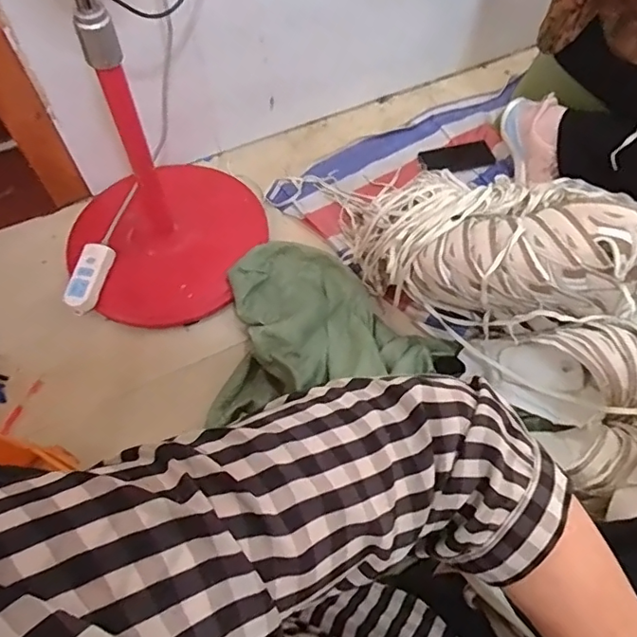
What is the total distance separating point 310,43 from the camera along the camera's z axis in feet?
4.033

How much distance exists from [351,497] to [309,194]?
1.078 m

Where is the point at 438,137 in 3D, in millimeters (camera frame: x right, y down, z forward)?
(299, -450, 1331)

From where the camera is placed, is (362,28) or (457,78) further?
(457,78)

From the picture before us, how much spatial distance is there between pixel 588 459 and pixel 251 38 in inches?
40.73

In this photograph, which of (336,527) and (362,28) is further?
(362,28)

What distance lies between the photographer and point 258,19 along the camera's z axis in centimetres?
112.5

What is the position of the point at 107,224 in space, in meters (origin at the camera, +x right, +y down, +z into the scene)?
(-0.465, -0.208, 1.178)

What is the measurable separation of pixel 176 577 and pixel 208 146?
127.0 centimetres

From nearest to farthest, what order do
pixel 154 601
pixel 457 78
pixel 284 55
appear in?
pixel 154 601 < pixel 284 55 < pixel 457 78

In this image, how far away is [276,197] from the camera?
1232mm

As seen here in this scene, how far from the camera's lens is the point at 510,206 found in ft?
3.003

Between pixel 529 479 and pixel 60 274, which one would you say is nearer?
pixel 529 479

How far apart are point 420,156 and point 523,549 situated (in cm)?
118.0

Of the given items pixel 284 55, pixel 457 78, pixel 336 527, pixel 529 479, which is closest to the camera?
pixel 336 527

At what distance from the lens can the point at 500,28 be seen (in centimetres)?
138.4

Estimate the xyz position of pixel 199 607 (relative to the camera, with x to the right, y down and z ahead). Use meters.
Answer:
(-0.040, 0.097, 0.180)

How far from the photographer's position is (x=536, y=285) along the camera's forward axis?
0.794 meters

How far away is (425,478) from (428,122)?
4.132 ft

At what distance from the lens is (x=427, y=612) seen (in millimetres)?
412

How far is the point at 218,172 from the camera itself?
1205 mm

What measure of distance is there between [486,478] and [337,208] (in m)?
0.986

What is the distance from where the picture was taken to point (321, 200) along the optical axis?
4.018ft
